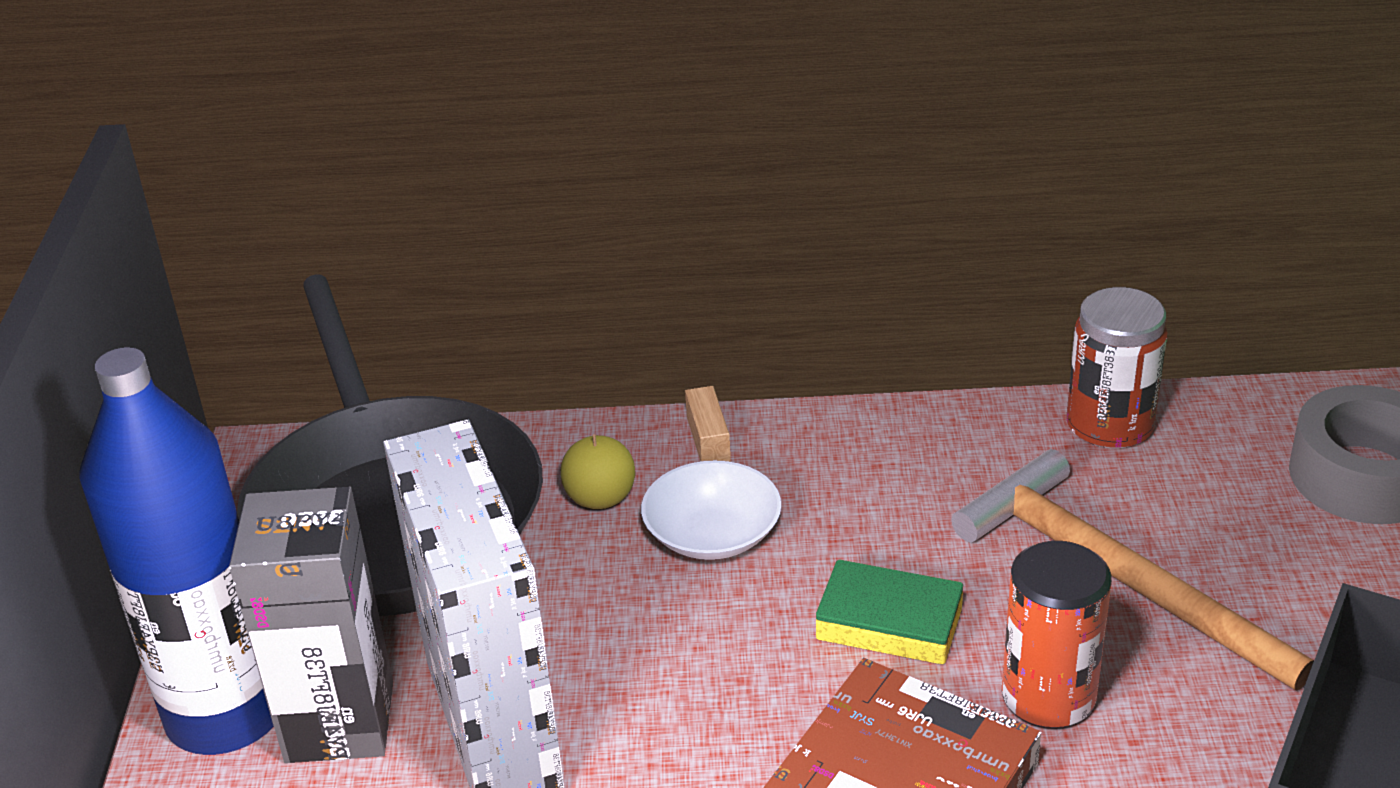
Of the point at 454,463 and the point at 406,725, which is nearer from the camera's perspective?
the point at 454,463

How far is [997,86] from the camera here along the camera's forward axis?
141.39 inches

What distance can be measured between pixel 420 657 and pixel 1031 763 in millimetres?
449

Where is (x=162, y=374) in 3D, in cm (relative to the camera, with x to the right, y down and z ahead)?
(-43.6, -1.6, 145.0)

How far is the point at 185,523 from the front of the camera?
3.726 ft

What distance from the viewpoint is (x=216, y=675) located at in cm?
121.3

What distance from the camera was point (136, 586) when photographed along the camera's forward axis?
3.810ft

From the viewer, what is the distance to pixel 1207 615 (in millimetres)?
1288

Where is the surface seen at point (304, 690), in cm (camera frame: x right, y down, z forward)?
(-26.6, 19.9, 120.3)

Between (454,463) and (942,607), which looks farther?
(942,607)

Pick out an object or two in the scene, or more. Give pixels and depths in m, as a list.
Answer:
- hammer [1126,565]: 1.333 m
- sponge [889,611]: 1.300 m

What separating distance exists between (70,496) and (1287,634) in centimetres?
87.0

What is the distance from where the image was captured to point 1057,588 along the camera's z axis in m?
1.175

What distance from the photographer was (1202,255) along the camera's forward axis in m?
3.077

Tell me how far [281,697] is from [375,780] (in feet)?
0.291

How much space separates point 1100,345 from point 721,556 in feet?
1.137

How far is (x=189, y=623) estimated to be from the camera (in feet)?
3.871

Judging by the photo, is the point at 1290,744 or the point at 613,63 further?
the point at 613,63
